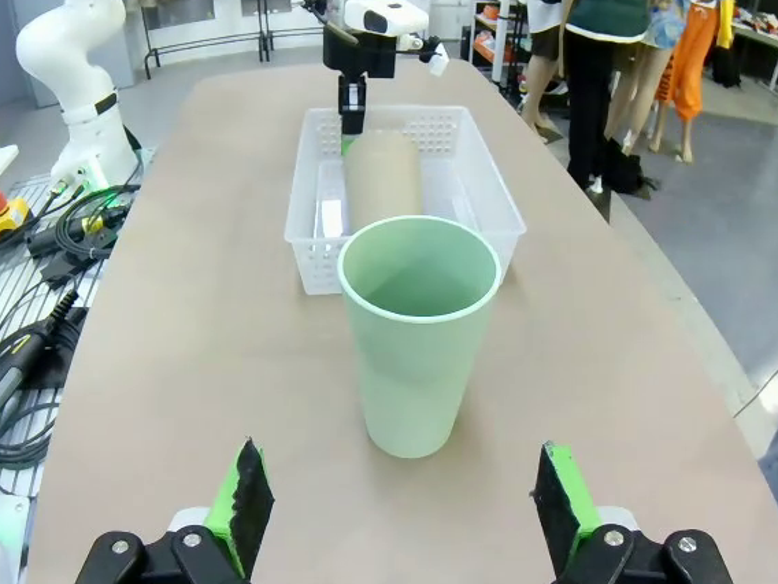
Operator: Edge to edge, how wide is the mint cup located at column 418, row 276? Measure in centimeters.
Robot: The mint cup located at column 418, row 276: about 7.2 centimeters.
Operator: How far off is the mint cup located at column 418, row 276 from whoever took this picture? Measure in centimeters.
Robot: Its depth is about 30.9 centimeters.
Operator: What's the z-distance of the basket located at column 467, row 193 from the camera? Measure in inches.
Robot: Somewhere near 23.0 inches.
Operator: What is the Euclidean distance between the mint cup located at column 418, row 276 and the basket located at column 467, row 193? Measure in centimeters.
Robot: ~30.6 centimeters
